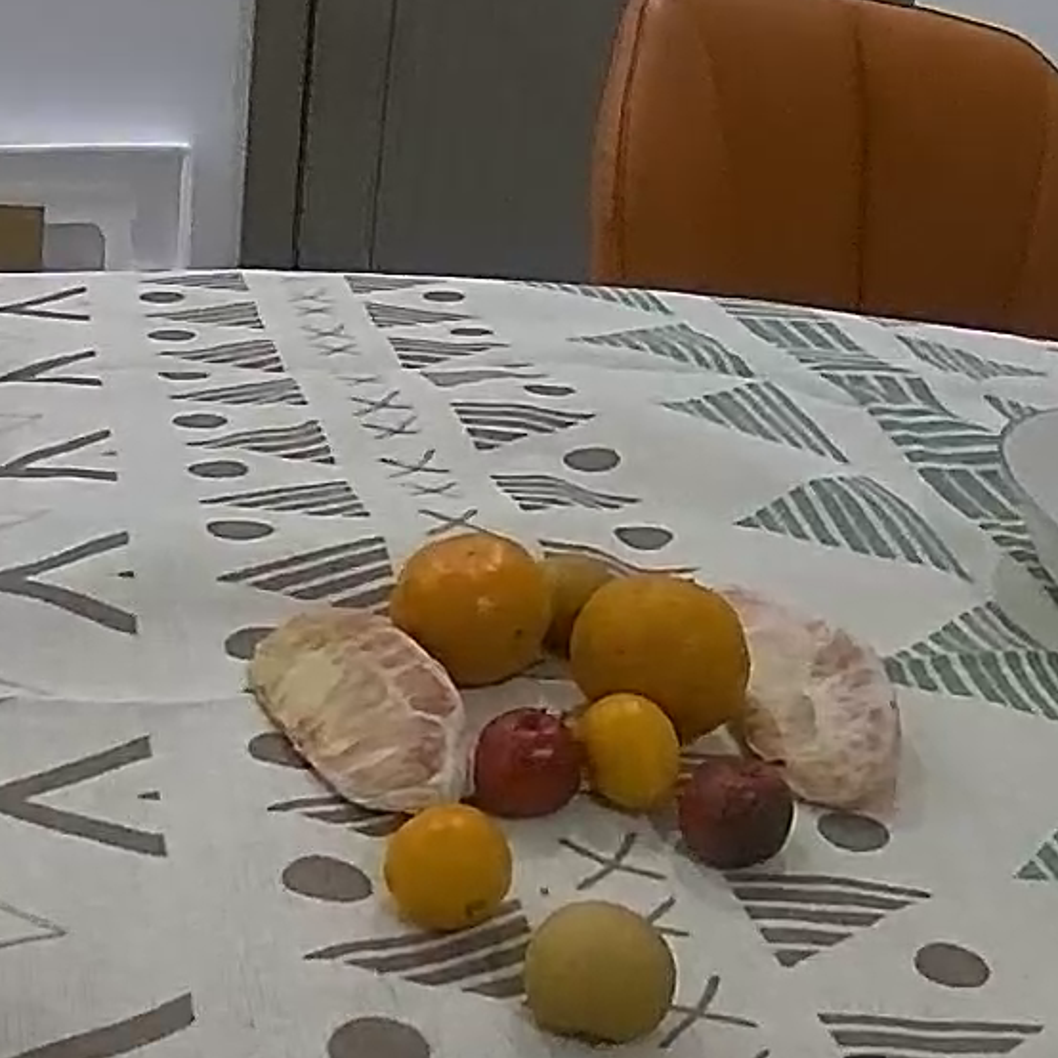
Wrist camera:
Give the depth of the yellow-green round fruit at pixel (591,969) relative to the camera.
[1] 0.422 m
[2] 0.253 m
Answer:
2
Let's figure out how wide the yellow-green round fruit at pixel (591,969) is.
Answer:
0.028 m
